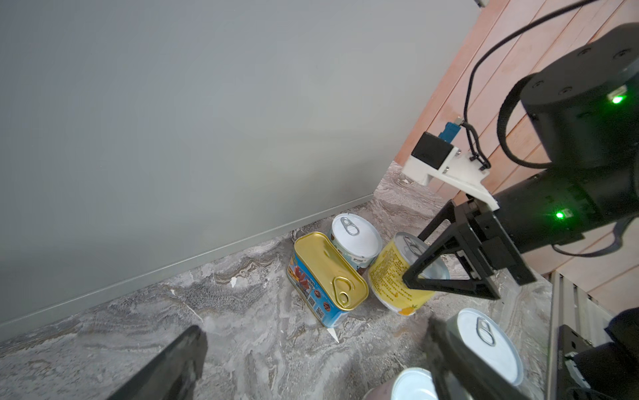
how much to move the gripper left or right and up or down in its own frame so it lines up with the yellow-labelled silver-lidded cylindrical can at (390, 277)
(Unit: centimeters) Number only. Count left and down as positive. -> [-9.2, 9.6]
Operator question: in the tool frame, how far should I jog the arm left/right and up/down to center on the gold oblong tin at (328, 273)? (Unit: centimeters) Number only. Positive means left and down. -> [-2.1, 9.8]
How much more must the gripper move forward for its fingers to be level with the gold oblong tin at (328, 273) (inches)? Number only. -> 5.6
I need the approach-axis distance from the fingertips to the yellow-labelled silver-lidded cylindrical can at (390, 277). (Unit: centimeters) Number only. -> 13.4
